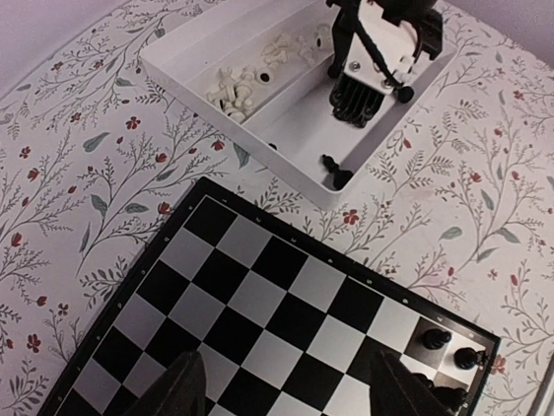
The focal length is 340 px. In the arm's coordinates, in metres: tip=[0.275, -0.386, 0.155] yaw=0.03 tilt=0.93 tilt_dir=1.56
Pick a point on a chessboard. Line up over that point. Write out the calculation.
Chessboard: at (287, 320)
Spot straight below the gripper: (279, 364)
Error right in the image ≈ 0.006 m
Error up in the image ≈ 0.030 m
Image right, in the arm's axes = (cos(yaw), sin(yaw)) = (cos(0.03), sin(0.03)) = (1.000, 0.030)
Image up, in the arm's axes = (-sin(yaw), cos(yaw)) = (-0.030, 1.000)
Move = error right × image right + error up × image up = 0.006 × (1.000, 0.030) + 0.030 × (-0.030, 1.000) = (0.005, 0.030) m
Goal = tip + move = (0.275, -0.386) + (0.005, 0.030) = (0.280, -0.356) m
Distance to move = √(0.005² + 0.030²) = 0.030 m
Lined up before moving (within 0.02 m)? 0.030 ≥ 0.02, so no
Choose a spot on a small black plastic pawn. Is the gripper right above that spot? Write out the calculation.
Small black plastic pawn: at (342, 175)
Spot straight below the gripper: (279, 364)
Error right in the image ≈ 0.052 m
Error up in the image ≈ 0.147 m
Image right, in the arm's axes = (cos(yaw), sin(yaw)) = (cos(0.03), sin(0.03)) = (1.000, 0.030)
Image up, in the arm's axes = (-sin(yaw), cos(yaw)) = (-0.030, 1.000)
Move = error right × image right + error up × image up = 0.052 × (1.000, 0.030) + 0.147 × (-0.030, 1.000) = (0.048, 0.149) m
Goal = tip + move = (0.275, -0.386) + (0.048, 0.149) = (0.323, -0.237) m
Distance to move = √(0.048² + 0.149²) = 0.157 m
Lined up (within 0.02 m)? 0.157 ≥ 0.02, so no
